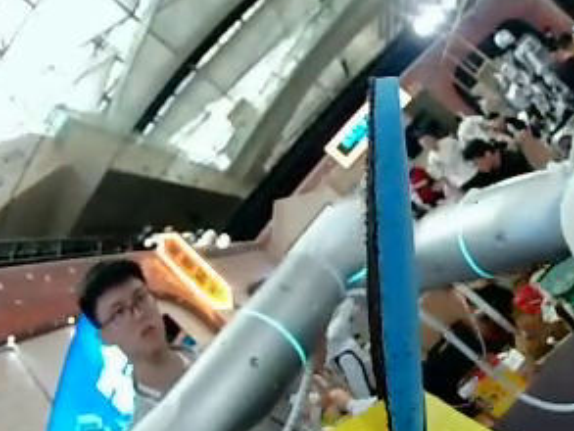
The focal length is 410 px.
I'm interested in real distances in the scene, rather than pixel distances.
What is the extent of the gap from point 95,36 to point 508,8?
5874mm

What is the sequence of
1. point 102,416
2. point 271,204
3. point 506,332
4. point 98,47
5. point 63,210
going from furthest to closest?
point 271,204
point 63,210
point 98,47
point 506,332
point 102,416

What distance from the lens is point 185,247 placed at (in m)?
5.097

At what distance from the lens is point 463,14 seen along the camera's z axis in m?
5.827

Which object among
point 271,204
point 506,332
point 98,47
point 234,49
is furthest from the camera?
point 271,204

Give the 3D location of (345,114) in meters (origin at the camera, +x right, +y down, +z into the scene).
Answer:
(1.012, -1.845, 7.360)

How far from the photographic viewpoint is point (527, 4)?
495.5cm

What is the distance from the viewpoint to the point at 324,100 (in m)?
7.503

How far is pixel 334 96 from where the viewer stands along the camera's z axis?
737.5 cm

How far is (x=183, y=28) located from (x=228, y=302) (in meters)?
3.643

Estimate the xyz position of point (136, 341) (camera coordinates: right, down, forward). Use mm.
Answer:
(-369, 278, 895)

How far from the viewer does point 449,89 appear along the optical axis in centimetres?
632.9

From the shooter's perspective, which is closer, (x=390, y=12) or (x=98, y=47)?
(x=98, y=47)

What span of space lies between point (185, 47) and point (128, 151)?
5.288 feet

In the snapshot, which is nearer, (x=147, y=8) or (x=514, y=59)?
(x=514, y=59)

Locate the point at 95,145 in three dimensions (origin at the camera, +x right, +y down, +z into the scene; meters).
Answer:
(-2.605, -0.922, 5.027)

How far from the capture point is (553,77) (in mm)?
3538

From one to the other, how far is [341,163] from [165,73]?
3.529 m

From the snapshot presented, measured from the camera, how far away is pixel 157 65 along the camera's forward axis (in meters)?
5.302

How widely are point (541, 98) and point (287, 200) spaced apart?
4797 mm

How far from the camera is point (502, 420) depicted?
75.3cm

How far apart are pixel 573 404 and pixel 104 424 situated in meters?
1.497

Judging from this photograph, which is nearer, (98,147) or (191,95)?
(98,147)
